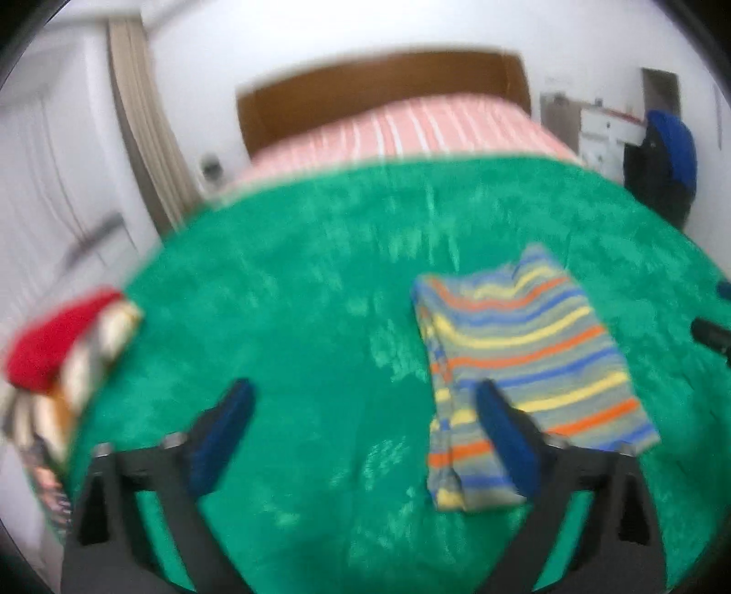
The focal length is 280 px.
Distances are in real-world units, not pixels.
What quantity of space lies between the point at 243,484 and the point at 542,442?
0.23 metres

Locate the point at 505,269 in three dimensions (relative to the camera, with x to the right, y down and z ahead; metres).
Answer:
(0.184, -0.044, 0.329)

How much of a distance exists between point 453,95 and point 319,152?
882mm

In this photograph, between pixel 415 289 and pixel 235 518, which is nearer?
pixel 235 518

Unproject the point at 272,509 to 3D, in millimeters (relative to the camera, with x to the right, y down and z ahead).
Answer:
(-70, 161, 169)

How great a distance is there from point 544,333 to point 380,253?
0.864 feet

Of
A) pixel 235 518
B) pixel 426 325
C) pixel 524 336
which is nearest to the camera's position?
pixel 235 518

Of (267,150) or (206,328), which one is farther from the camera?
(267,150)

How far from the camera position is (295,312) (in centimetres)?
34.6

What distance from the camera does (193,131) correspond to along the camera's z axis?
1.59 meters

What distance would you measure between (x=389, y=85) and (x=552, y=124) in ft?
3.57

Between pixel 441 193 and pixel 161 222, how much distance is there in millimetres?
2107

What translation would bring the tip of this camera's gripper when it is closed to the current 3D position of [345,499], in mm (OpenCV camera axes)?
(-12, 110, 42)

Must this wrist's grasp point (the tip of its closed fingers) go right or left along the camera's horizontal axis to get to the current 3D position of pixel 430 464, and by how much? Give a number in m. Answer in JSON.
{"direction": "right", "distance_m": 0.049}

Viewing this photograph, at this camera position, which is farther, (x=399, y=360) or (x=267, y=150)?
(x=267, y=150)

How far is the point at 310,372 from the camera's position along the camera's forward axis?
10.69 inches

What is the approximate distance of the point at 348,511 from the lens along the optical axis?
0.16 m

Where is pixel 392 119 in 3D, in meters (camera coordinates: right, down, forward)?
(0.157, -0.953, 1.240)

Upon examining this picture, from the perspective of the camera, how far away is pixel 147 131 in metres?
1.34

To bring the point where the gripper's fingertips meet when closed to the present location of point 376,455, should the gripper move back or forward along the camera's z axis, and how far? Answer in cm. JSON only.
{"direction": "forward", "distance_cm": 6.5}

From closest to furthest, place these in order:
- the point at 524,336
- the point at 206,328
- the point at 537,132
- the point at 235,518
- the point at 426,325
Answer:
the point at 235,518
the point at 524,336
the point at 426,325
the point at 206,328
the point at 537,132

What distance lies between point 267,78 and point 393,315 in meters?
1.93

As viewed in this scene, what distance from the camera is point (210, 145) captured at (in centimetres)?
167.3

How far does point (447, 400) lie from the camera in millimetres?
207

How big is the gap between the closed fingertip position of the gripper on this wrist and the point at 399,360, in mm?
139

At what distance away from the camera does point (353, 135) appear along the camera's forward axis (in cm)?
132.2

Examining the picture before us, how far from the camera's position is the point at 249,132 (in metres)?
1.52
